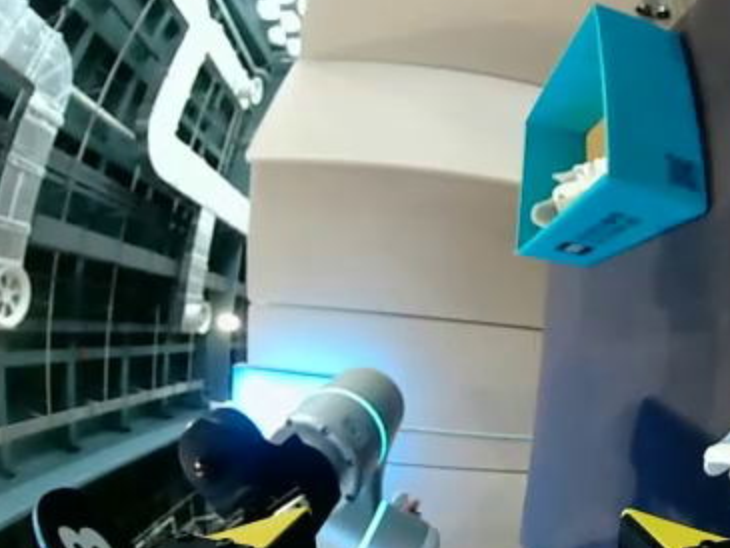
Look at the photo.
<question>From where this photo was taken, how far away is the spot at pixel column 201, row 215?
[1] 2.80 metres
[2] 1.30 metres
[3] 6.03 metres</question>
<answer>3</answer>
<question>What's the as-the-crow-flies distance from the spot at pixel column 201, row 153 to the spot at pixel column 337, row 195?
[1] 4.63 metres
[2] 9.82 metres
[3] 44.10 metres
[4] 20.81 metres</question>
<answer>1</answer>
<question>Which one is more in the foreground, the spot at pixel column 683, row 93 or the spot at pixel column 337, row 195?
[1] the spot at pixel column 683, row 93
[2] the spot at pixel column 337, row 195</question>
<answer>1</answer>
